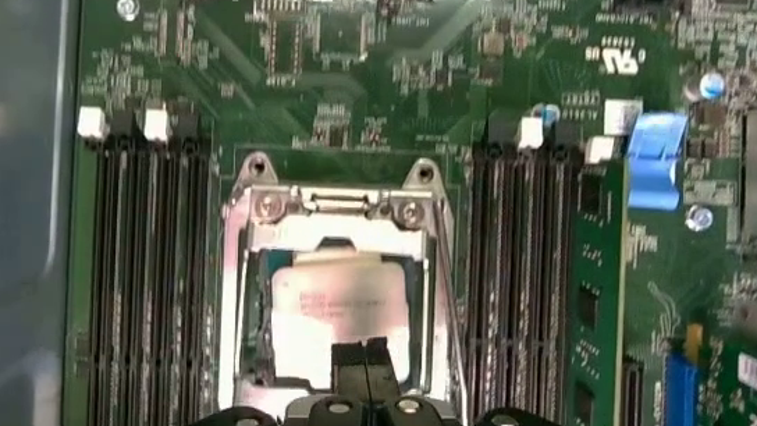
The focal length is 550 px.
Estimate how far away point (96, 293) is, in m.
0.182
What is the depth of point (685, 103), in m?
0.184
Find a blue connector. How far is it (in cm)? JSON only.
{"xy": [656, 160], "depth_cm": 18.0}
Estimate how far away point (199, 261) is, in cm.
18.2
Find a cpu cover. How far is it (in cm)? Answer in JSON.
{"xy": [341, 208], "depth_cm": 17.9}
